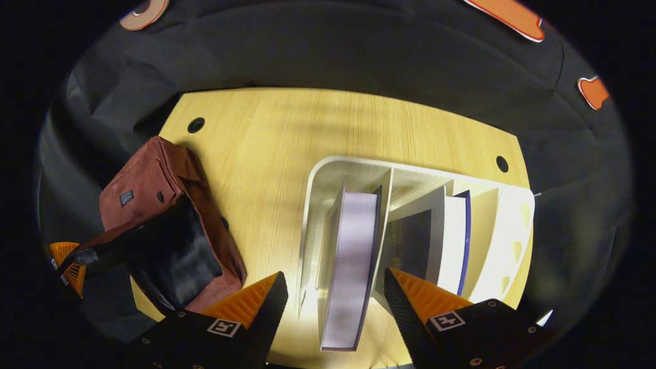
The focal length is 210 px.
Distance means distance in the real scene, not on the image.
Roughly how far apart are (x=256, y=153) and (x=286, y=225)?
16.7 centimetres

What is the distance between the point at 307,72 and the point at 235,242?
15.77 inches

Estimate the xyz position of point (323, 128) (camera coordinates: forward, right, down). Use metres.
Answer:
(0.391, -0.008, -0.127)

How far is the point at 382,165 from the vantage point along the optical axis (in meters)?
0.20

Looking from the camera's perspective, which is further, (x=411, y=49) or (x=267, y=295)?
(x=411, y=49)

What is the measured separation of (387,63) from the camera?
11.56 inches

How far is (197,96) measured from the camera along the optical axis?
1.368 feet

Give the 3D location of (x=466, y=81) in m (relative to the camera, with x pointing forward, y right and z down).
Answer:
(0.278, 0.272, -0.233)

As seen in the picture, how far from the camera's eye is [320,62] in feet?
1.04

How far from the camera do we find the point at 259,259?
12.47 inches

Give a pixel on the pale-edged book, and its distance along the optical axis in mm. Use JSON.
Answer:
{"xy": [352, 261], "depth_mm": 145}

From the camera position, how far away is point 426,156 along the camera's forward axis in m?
0.38

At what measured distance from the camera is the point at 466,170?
0.38 m

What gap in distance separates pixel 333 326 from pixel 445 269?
0.11 meters

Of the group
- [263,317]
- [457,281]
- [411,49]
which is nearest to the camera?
[263,317]

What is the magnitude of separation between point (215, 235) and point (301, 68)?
1.280ft

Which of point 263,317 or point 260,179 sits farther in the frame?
point 260,179

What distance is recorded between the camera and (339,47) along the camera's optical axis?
0.27 meters
